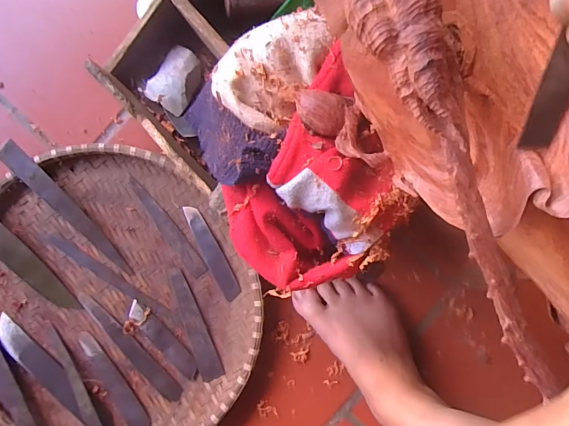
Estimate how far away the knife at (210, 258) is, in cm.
42.9
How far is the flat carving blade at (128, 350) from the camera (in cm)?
43.1
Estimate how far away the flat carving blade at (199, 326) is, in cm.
43.2
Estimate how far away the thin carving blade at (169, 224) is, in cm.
42.9
